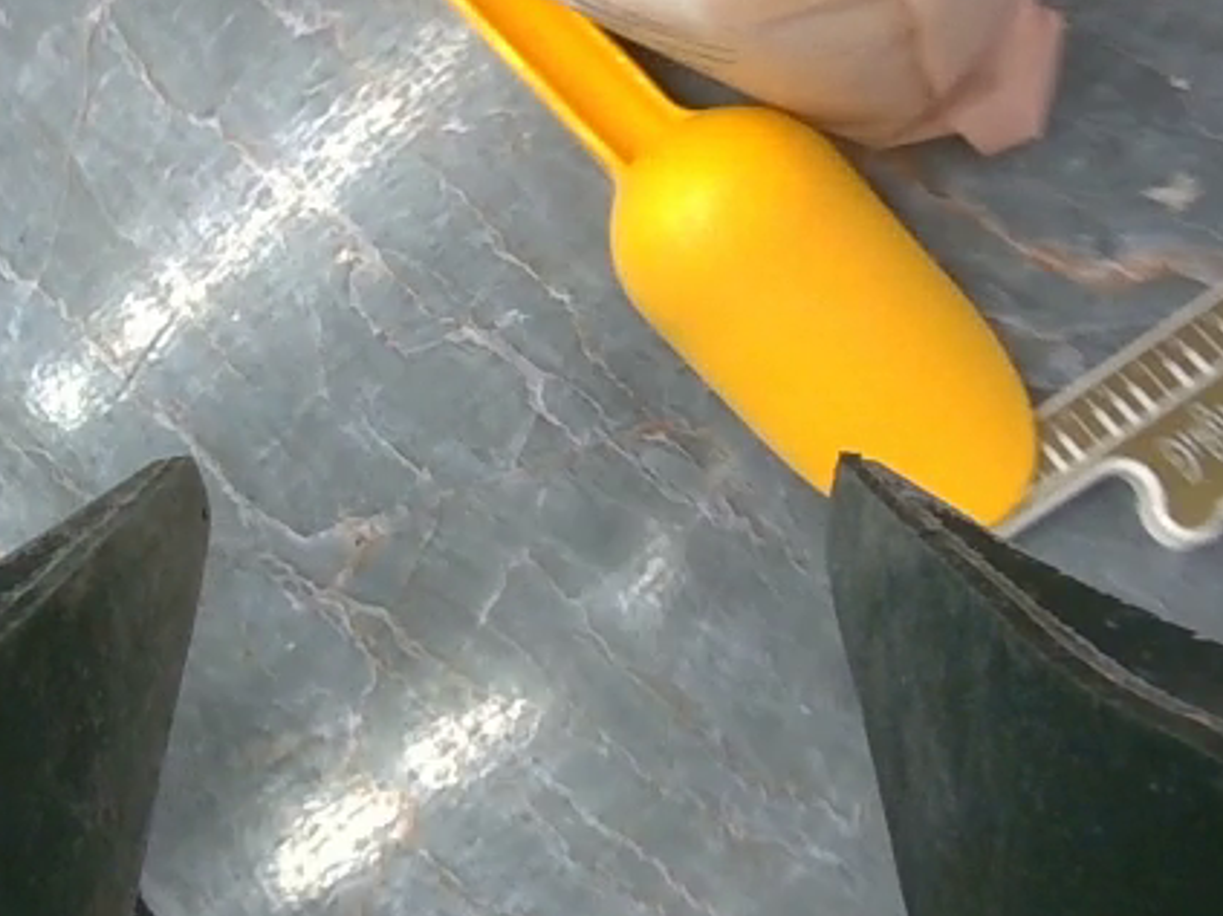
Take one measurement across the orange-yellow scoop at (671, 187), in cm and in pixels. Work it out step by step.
Actual size ≈ 4.5 cm
Endpoints: (611, 240), (763, 108)
Size in pixels = √((763 - 611)² + (240 - 108)²) = 201 px
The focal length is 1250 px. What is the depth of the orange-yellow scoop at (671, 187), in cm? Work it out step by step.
Distance = focal length × actual size / size in pixels = 1250 × 4.5 / 201 = 28.0 cm
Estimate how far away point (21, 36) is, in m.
0.359
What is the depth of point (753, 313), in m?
0.272
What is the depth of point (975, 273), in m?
0.301
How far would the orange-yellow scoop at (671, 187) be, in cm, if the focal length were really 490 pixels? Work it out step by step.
Distance = focal length × actual size / size in pixels = 490 × 4.5 / 201 = 11.0 cm
